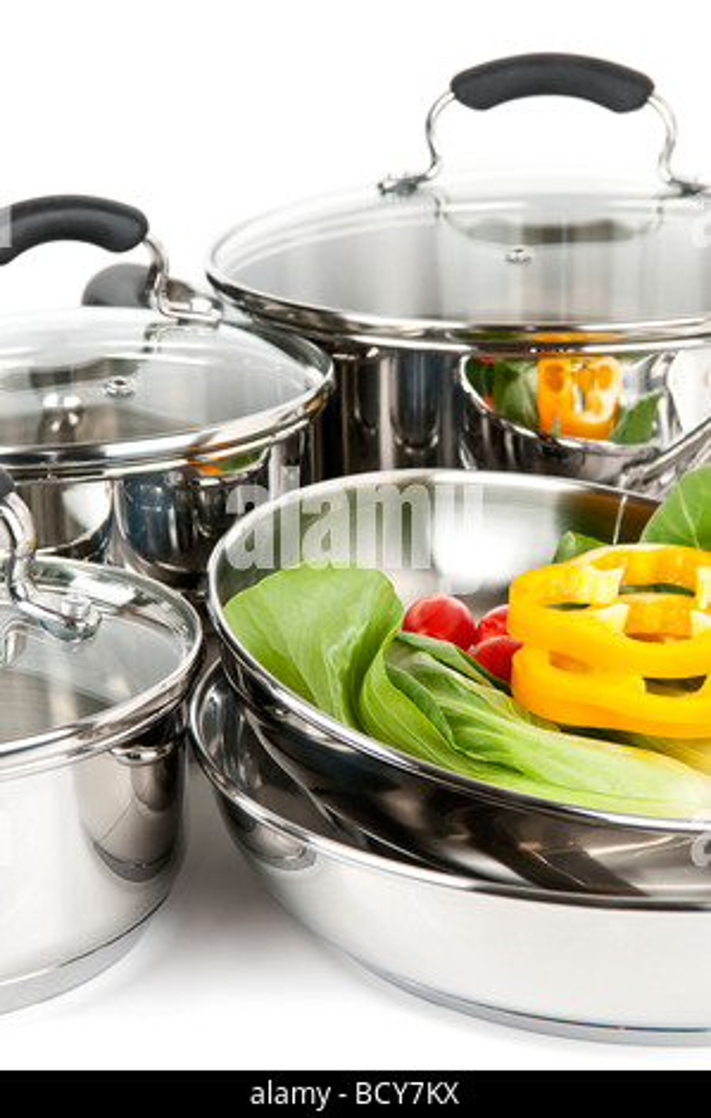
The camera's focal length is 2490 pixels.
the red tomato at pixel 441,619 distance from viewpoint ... 90.5 cm
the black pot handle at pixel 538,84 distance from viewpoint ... 104.7 cm
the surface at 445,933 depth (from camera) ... 75.8 cm
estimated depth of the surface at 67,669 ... 83.4 cm
